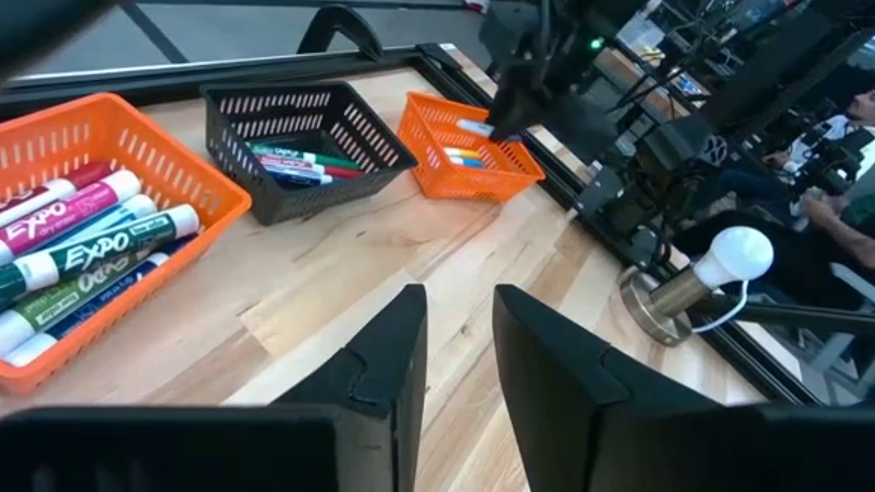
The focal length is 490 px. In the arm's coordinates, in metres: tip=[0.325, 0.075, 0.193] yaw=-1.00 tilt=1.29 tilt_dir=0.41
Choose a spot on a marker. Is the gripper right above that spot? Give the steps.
Marker: at (2, 213)
Where the gripper would land: below the picture
Gap right in the picture ≈ -0.167 m
Gap up in the picture ≈ 0.126 m
Picture right, in the arm's axes = (cos(yaw), sin(yaw)) = (cos(-1.00), sin(-1.00)) = (0.540, -0.841)
Picture up, in the arm's axes = (-sin(yaw), cos(yaw)) = (0.841, 0.540)
Move = gap right * picture right + gap up * picture up = -0.167 * (0.540, -0.841) + 0.126 * (0.841, 0.540) = (0.016, 0.208) m
Target = tip + move = (0.325, 0.075) + (0.016, 0.208) = (0.341, 0.283) m
Length of the move = sqrt(0.016^2 + 0.208^2) = 0.209 m
Lined up (within 0.02 m)? 0.209 >= 0.02, so no
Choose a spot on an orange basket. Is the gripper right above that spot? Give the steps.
Orange basket: at (495, 181)
Where the gripper would land: below the picture
Gap right in the picture ≈ 0.162 m
Gap up in the picture ≈ 0.364 m
Picture right, in the arm's axes = (cos(yaw), sin(yaw)) = (cos(-1.00), sin(-1.00)) = (0.540, -0.841)
Picture up, in the arm's axes = (-sin(yaw), cos(yaw)) = (0.841, 0.540)
Move = gap right * picture right + gap up * picture up = 0.162 * (0.540, -0.841) + 0.364 * (0.841, 0.540) = (0.394, 0.060) m
Target = tip + move = (0.325, 0.075) + (0.394, 0.060) = (0.719, 0.135) m
Length of the move = sqrt(0.394^2 + 0.060^2) = 0.399 m
Lined up (within 0.02 m)? 0.399 >= 0.02, so no
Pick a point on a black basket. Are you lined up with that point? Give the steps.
Black basket: at (317, 119)
Where the gripper would land: below the picture
Gap right in the picture ≈ -0.033 m
Gap up in the picture ≈ 0.350 m
Picture right, in the arm's axes = (cos(yaw), sin(yaw)) = (cos(-1.00), sin(-1.00)) = (0.540, -0.841)
Picture up, in the arm's axes = (-sin(yaw), cos(yaw)) = (0.841, 0.540)
Move = gap right * picture right + gap up * picture up = -0.033 * (0.540, -0.841) + 0.350 * (0.841, 0.540) = (0.277, 0.217) m
Target = tip + move = (0.325, 0.075) + (0.277, 0.217) = (0.602, 0.292) m
Length of the move = sqrt(0.277^2 + 0.217^2) = 0.352 m
Lined up (within 0.02 m)? 0.352 >= 0.02, so no
